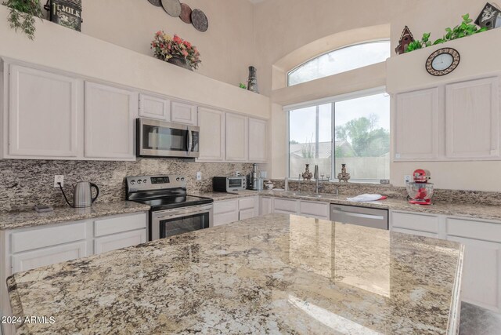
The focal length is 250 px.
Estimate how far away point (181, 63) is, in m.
3.143
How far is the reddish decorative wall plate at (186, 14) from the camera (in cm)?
376.2
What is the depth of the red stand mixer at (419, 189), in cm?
270.7
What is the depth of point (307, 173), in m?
3.993
